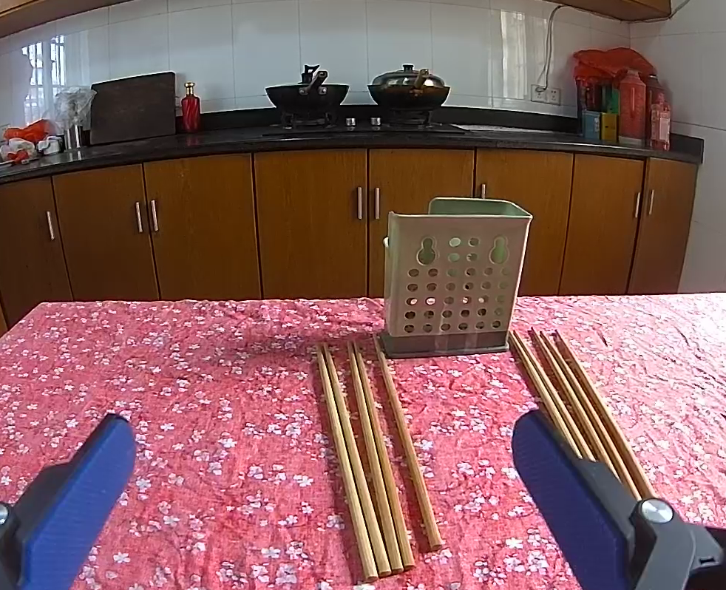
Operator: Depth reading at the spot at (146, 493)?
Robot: 0.9 ft.
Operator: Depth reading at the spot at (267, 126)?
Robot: 5.7 ft.
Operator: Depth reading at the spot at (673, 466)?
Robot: 0.9 ft.
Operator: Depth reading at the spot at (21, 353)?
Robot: 1.3 ft.
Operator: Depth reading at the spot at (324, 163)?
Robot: 4.7 ft.
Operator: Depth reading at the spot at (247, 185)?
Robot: 4.7 ft.
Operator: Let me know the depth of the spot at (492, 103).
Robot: 6.4 ft.
